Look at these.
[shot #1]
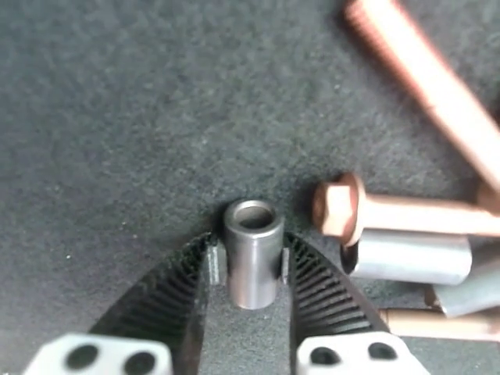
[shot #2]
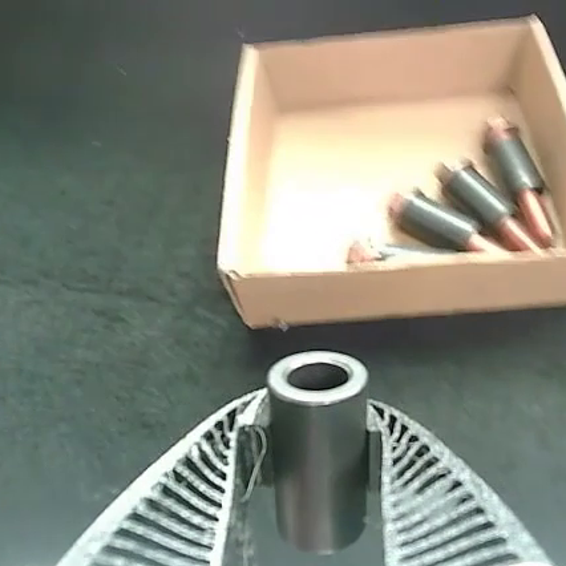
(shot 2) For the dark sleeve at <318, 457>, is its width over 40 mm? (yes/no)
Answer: No.
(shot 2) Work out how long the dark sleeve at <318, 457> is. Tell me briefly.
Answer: 42 mm or so.
